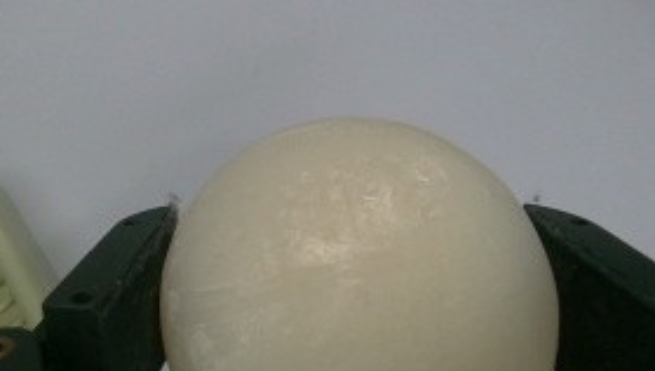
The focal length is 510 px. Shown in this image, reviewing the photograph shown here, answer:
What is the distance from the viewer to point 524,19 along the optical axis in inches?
10.77

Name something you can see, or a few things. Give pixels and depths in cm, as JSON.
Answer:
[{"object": "cream ball", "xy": [358, 308], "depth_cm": 7.0}]

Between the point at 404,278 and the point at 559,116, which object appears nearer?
the point at 404,278

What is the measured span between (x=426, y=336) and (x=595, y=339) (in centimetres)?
2.9

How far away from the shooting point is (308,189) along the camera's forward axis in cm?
7.9

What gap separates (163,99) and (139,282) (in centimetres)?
18.1

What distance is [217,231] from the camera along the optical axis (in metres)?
0.08

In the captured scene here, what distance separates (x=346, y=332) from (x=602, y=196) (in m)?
0.19

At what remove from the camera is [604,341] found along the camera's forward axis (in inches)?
3.01

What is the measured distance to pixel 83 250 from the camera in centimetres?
20.0

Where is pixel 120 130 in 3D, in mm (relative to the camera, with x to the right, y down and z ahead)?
(-95, -25, 230)

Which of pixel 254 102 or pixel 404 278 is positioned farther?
pixel 254 102

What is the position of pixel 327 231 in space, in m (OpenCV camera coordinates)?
(0.000, 0.007, 0.074)

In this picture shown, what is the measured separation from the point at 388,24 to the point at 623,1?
0.13m

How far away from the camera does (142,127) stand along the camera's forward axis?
23.1 centimetres

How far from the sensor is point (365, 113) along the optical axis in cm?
24.0

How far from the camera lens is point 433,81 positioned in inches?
9.90
